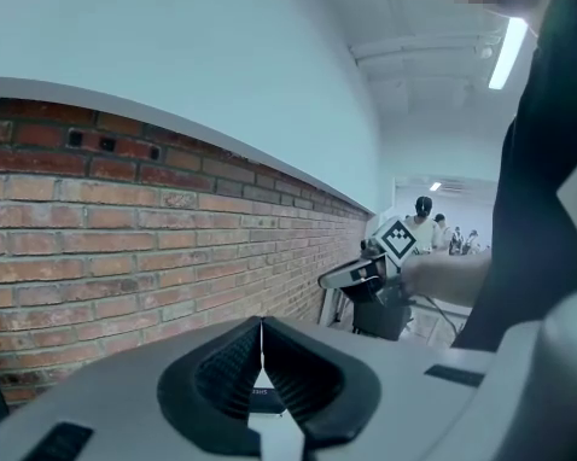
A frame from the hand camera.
Operator: How far into the scene is the point at (413,187), counting from the camera?
A: 1.39 m
B: 4.16 m
C: 2.40 m
D: 7.21 m
Robot: B
Operator: How far into the scene is the point at (385,213), counting from the camera?
A: 1.46 m
B: 0.71 m
C: 3.02 m
D: 0.34 m
Robot: C
Operator: How far into the scene is the point at (106,316), counting from the camera?
A: 0.20 m
B: 0.30 m
C: 0.13 m
Robot: B
